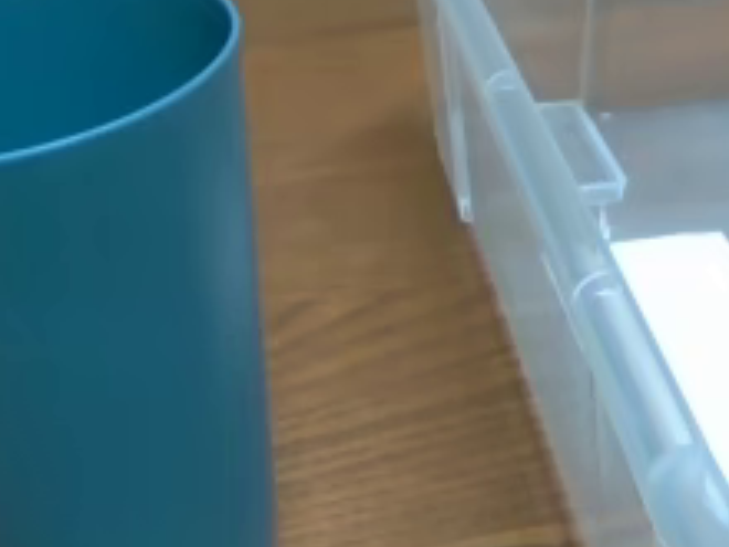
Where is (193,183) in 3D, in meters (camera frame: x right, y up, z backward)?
(-0.030, 0.016, -0.193)

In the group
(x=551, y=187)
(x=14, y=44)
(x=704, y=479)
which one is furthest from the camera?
(x=14, y=44)

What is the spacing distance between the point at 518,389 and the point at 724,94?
0.677 ft

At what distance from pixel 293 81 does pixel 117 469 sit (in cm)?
37.2

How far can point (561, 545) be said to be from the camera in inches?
12.20

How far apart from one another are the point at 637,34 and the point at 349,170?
0.467ft

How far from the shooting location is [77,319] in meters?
0.192

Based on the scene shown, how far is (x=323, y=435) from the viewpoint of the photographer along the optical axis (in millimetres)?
352

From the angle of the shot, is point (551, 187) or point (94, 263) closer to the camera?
point (94, 263)

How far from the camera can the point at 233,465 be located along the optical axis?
9.49 inches

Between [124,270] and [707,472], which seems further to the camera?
[124,270]

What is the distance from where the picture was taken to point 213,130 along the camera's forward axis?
7.69 inches

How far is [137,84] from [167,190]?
0.227ft

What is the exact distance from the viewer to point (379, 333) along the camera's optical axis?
39.1cm

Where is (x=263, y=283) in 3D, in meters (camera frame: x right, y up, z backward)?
(-0.039, -0.003, -0.421)

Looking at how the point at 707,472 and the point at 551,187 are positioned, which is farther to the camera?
the point at 551,187

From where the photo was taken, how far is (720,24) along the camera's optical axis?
18.36 inches

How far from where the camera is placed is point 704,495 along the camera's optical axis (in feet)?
0.489

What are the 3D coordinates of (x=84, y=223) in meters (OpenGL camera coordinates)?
(-0.047, 0.009, -0.181)

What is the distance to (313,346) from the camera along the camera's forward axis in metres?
0.388

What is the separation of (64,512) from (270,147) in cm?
30.5

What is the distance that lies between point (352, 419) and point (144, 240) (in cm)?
17.9

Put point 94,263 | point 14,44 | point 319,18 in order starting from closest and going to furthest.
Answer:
point 94,263 → point 14,44 → point 319,18
